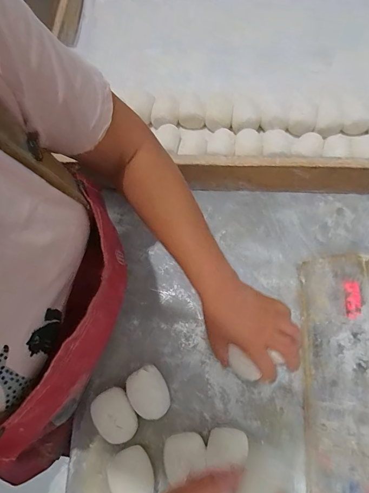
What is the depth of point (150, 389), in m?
0.40
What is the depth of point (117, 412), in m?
0.38
